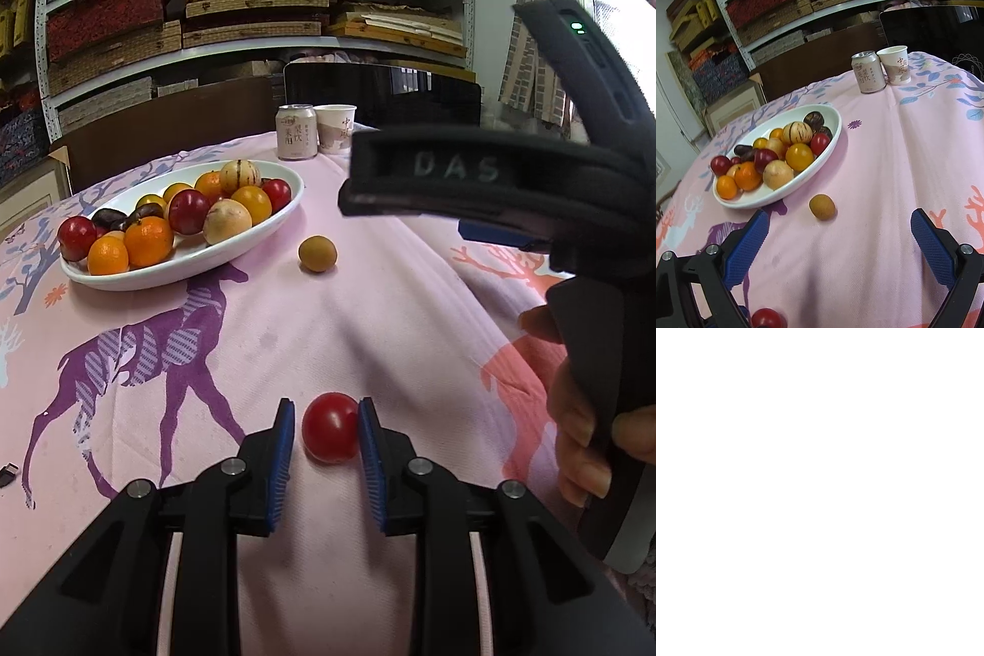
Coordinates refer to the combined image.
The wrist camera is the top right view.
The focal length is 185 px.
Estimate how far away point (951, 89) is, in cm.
27.2
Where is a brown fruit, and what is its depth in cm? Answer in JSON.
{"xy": [822, 206], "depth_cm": 18.4}
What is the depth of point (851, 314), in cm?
10.8
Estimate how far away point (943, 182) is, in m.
0.162
